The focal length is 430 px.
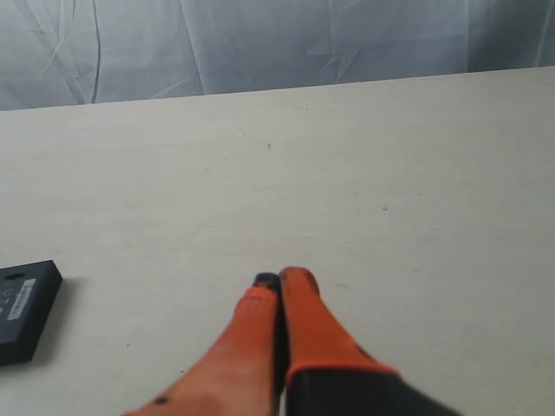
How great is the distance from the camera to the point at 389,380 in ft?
0.22

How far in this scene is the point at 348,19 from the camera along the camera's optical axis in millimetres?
720

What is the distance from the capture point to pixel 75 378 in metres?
0.29

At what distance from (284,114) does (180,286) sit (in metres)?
0.32

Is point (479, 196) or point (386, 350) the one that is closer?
point (386, 350)

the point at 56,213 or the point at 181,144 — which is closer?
the point at 56,213

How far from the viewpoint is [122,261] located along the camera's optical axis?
37.2cm

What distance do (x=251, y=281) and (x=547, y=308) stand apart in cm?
21.9

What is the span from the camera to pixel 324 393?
6.3 centimetres

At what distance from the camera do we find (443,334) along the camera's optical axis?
0.980 feet

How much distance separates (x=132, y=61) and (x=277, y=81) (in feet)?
0.91

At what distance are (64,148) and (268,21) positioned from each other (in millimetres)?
394

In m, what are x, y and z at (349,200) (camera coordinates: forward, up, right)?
(0.427, -0.012, 0.073)

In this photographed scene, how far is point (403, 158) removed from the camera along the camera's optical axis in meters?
0.48

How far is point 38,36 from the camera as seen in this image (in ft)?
2.64

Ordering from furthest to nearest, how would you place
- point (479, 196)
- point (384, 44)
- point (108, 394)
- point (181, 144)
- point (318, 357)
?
1. point (384, 44)
2. point (181, 144)
3. point (479, 196)
4. point (108, 394)
5. point (318, 357)

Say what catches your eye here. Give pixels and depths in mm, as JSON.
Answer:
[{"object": "box", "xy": [23, 309], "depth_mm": 326}]

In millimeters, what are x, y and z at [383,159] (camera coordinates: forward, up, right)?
(482, 33, 121)
